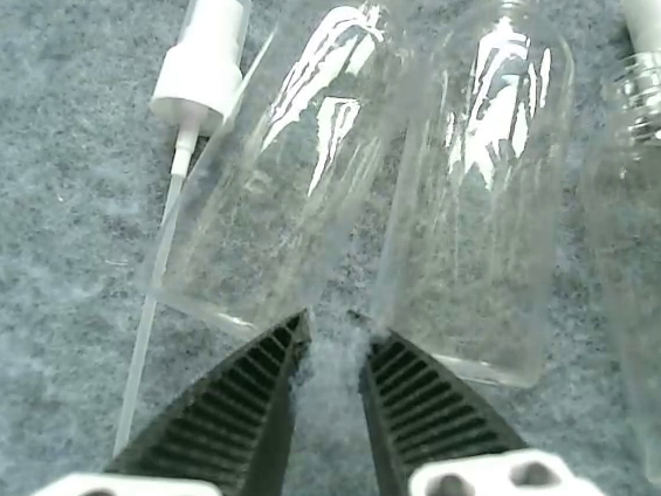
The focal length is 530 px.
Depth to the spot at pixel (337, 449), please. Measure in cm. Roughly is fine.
14 cm.
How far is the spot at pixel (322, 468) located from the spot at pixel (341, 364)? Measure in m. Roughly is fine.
0.03 m.
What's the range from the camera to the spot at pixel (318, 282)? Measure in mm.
151 mm.
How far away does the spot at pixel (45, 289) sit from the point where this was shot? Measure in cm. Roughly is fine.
15 cm.
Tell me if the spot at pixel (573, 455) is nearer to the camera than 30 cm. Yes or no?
Yes.
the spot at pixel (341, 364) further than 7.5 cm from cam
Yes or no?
Yes.
